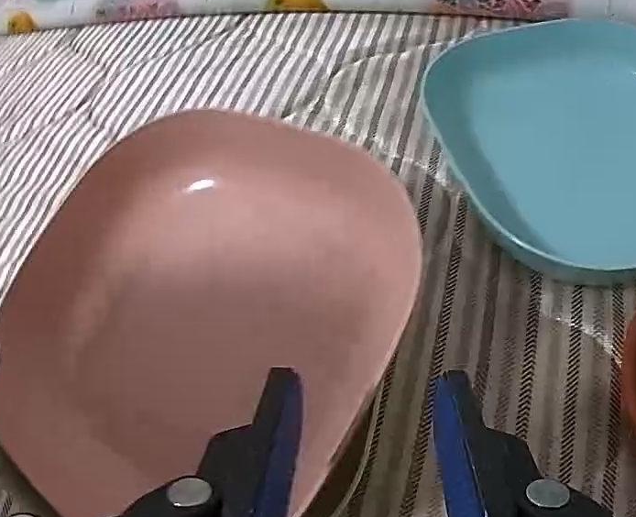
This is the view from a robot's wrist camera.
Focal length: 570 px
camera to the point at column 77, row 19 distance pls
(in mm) I'd estimate 377 mm.
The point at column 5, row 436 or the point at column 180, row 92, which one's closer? the point at column 5, row 436
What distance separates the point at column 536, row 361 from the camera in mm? 182 mm from the camera.
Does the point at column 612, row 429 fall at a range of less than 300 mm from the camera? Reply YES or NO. YES
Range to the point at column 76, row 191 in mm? Approximately 203 mm.
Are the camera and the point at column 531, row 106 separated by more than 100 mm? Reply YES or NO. YES
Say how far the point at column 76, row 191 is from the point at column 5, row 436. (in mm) Roughly 96 mm in a straight line.
